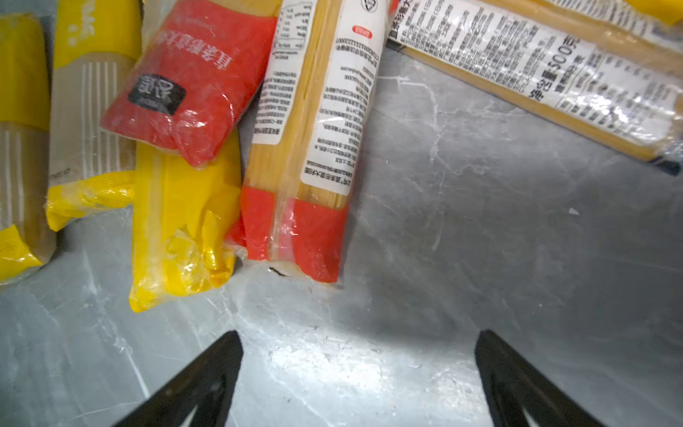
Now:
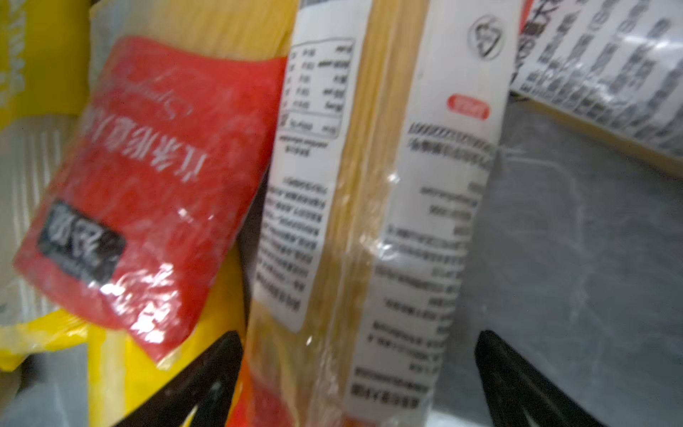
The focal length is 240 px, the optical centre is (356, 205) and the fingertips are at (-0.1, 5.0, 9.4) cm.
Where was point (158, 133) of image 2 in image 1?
[205, 43]
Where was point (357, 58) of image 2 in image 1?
[313, 11]
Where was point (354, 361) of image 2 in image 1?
[307, 156]
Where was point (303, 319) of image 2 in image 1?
[281, 136]
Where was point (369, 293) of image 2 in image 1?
[315, 120]
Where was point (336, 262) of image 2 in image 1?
[299, 107]
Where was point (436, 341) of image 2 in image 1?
[348, 145]
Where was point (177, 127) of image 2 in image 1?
[216, 42]
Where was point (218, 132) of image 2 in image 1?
[238, 48]
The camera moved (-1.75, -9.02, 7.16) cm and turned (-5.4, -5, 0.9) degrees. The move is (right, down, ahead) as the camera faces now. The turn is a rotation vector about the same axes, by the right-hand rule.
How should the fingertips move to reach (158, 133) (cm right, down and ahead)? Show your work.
In image 1: (205, 43)
Lens distortion: small, but non-square pixels can throw off triangulation
Estimated depth ≈ 8.4 cm
Right of the camera = (x - centre x) × depth / focal length = (158 - 356) × 8.4 / 240 = -6.9 cm
Down from the camera = (y - centre y) × depth / focal length = (133 - 205) × 8.4 / 240 = -2.5 cm
From the fingertips = (right, down, depth) - fingertips = (-6.9, -2.5, 8.4) - (-0.1, 5.0, 9.4) = (-6.8, -7.5, -1.0) cm
Between the fingers? no
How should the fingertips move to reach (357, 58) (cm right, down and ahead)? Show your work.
In image 1: (313, 11)
Lens distortion: small, but non-square pixels can throw off triangulation
Estimated depth ≈ 7.5 cm
Right of the camera ≈ 0.0 cm
Down from the camera ≈ -4.3 cm
From the fingertips = (right, down, depth) - fingertips = (0.0, -4.3, 7.5) - (-0.1, 5.0, 9.4) = (0.1, -9.3, -1.9) cm
Between the fingers? no
